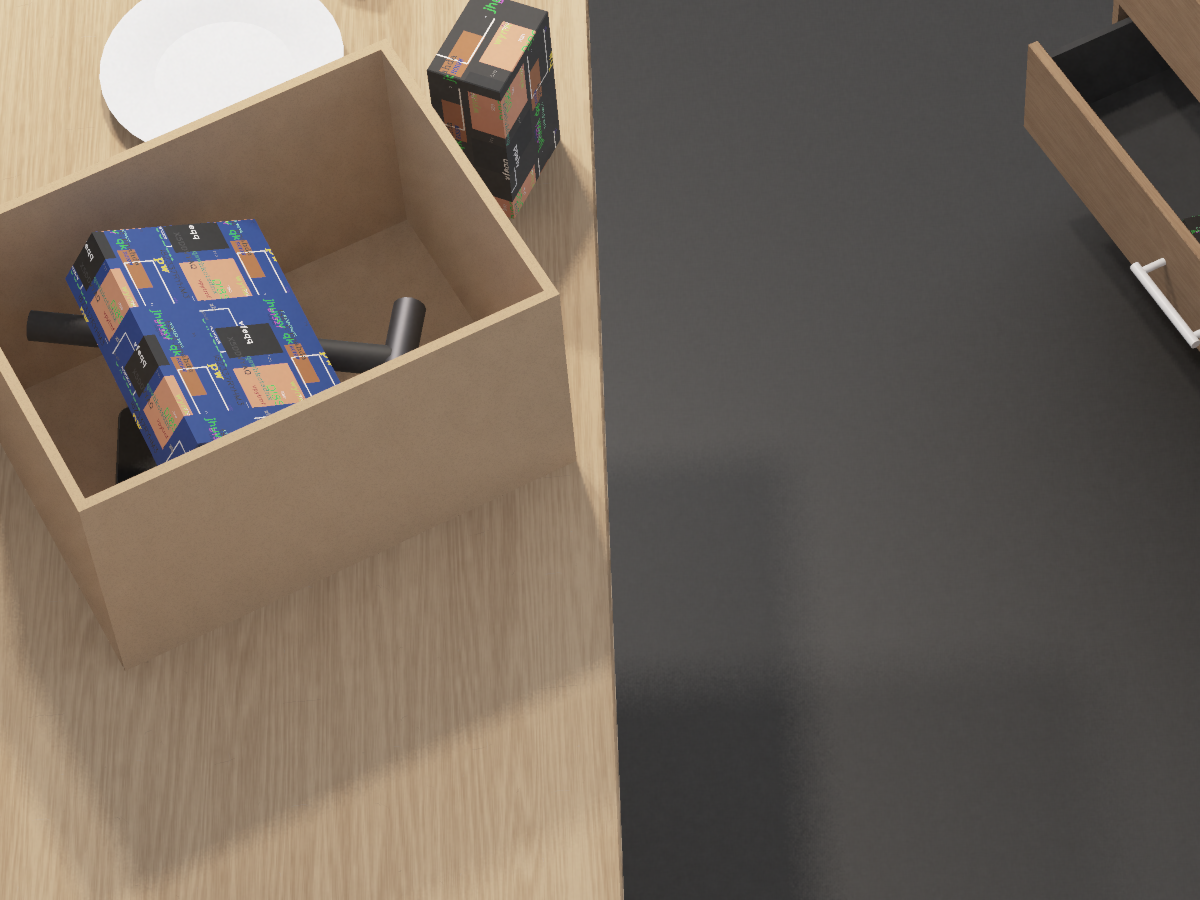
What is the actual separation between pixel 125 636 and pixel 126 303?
0.259 m

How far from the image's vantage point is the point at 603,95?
14.770 ft

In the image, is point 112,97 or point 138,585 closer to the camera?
point 138,585

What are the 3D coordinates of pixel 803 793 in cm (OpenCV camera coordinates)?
(20.9, 35.2, 394.3)

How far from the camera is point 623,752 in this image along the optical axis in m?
3.983

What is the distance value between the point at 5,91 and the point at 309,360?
0.536 m

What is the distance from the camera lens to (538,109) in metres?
3.216

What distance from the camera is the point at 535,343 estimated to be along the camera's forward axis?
2.952 metres

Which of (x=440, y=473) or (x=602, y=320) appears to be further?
(x=602, y=320)

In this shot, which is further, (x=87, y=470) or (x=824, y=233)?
(x=824, y=233)

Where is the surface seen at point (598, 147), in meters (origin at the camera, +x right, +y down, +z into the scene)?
(-0.002, -0.351, 4.456)

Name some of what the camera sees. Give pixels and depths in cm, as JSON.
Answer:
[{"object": "box", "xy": [197, 329], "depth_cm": 294.9}]

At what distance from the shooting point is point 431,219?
10.384ft

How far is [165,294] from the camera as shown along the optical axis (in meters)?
2.956

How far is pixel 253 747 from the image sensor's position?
295.9cm

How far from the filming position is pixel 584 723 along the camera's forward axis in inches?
116.33

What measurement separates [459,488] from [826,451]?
119.9 cm

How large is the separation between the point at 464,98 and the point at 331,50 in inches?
9.72
